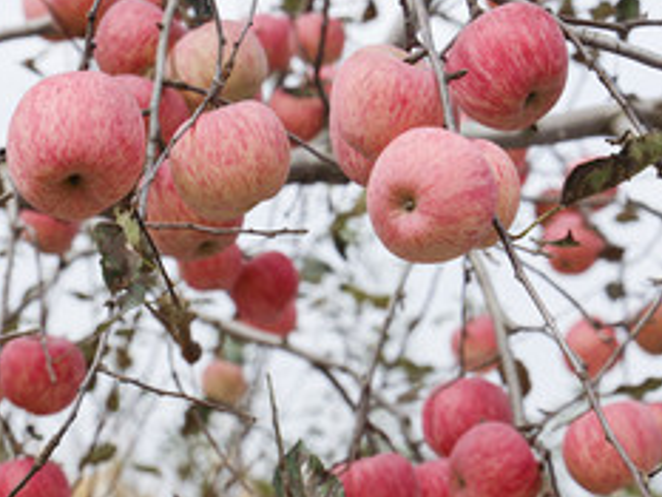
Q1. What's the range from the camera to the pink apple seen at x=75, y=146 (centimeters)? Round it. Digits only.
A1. 91

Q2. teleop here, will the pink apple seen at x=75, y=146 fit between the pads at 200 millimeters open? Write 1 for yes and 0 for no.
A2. 1

